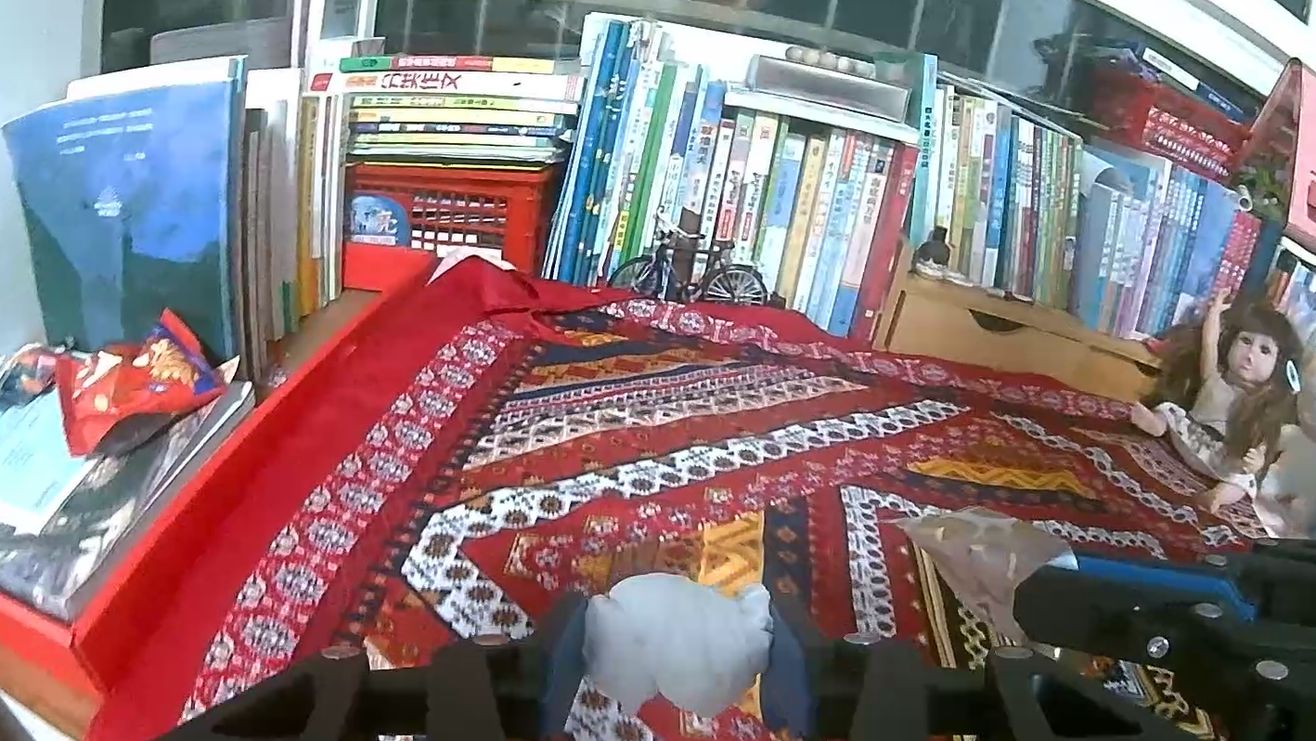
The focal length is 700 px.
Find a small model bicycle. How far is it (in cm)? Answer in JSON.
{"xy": [724, 281], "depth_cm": 72.6}
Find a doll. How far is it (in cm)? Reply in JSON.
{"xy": [1230, 373], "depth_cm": 63.5}
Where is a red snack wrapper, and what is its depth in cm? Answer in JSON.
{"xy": [167, 377], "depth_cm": 34.3}
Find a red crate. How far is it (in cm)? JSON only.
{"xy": [1141, 113], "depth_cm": 62.6}
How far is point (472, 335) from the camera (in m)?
0.55
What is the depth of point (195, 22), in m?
0.50
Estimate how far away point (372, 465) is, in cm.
41.4
